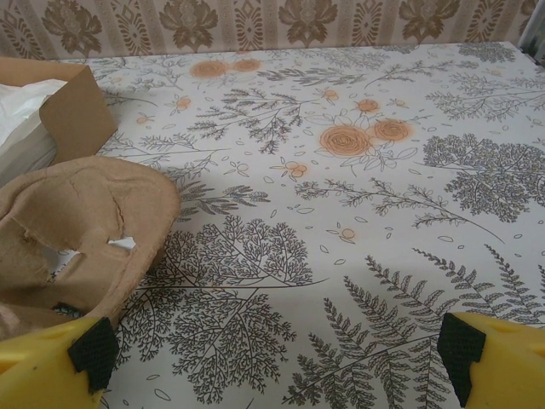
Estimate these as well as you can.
distance camera to the spot at pixel (451, 157): 251 millimeters.
greater camera distance (the carrier at (77, 221), the spot at pixel (432, 372)): The carrier at (77, 221).
distance from camera to the spot at pixel (226, 214): 221 millimeters.
measured distance the spot at pixel (226, 214) to the spot at pixel (472, 195): 167 millimeters.
